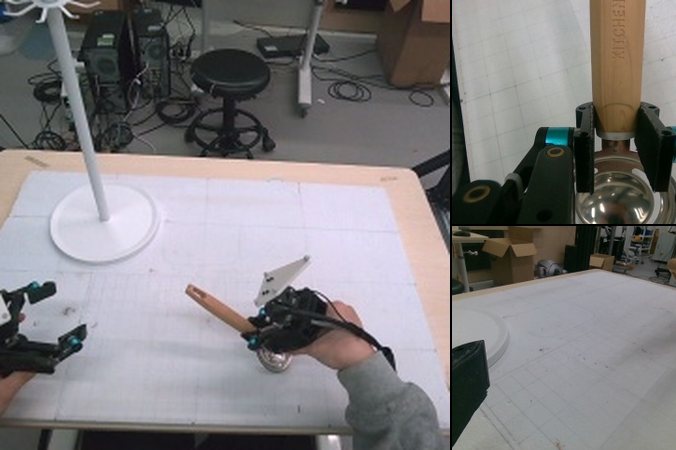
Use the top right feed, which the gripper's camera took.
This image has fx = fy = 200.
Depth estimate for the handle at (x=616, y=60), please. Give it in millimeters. Approx. 88 mm
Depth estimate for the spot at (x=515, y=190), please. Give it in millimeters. Approx. 64 mm
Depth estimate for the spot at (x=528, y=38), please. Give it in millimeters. Approx. 202 mm
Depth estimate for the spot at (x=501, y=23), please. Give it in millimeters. Approx. 213 mm
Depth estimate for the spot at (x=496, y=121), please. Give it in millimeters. Approx. 183 mm
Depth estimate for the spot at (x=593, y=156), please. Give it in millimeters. Approx. 76 mm
